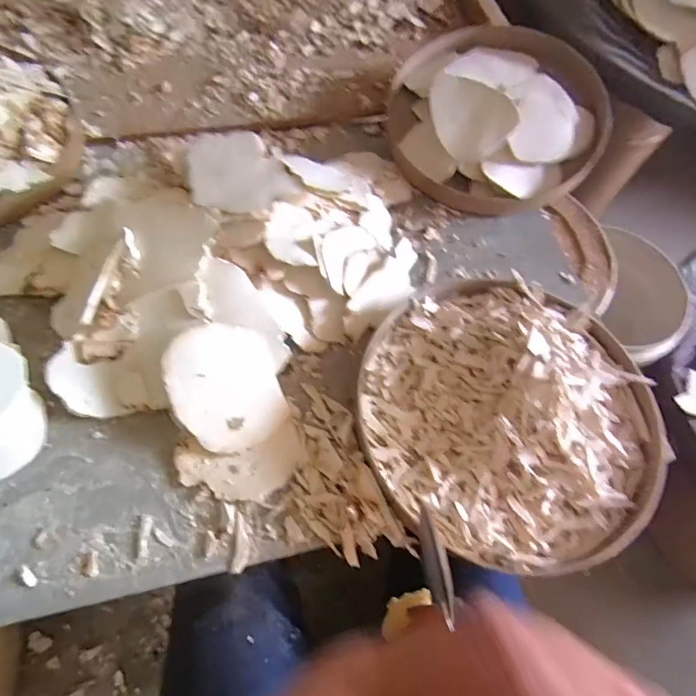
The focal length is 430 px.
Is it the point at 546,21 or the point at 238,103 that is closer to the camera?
the point at 238,103

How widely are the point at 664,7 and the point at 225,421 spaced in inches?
42.11

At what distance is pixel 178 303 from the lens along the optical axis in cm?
46.3

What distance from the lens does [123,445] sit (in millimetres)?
435

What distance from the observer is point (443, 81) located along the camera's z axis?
58.0cm

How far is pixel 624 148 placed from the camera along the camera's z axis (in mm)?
1055

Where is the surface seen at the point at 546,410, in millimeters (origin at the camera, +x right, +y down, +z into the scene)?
(190, 60, 410)

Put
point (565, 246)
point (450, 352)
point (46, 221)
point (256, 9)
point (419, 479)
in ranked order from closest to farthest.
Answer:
point (419, 479) → point (450, 352) → point (46, 221) → point (565, 246) → point (256, 9)

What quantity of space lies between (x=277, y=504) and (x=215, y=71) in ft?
2.156

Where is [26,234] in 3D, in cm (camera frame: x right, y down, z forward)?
(-39.9, -14.1, 53.1)

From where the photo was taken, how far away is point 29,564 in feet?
1.252

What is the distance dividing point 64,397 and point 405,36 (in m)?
0.778

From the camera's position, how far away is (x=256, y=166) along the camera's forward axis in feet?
1.632

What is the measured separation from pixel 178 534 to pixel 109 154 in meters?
0.538

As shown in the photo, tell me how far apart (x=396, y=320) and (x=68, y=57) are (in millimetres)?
677

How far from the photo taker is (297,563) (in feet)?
2.030

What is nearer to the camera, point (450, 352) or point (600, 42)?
point (450, 352)

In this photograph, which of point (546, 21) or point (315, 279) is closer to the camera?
point (315, 279)

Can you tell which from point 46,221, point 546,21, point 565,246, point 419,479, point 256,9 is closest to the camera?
point 419,479

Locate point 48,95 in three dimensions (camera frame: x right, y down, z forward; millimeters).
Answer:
(-394, -331, 563)

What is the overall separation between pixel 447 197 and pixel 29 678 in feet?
3.584

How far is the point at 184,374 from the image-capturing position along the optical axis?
0.427 m

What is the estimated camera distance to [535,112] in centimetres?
57.2
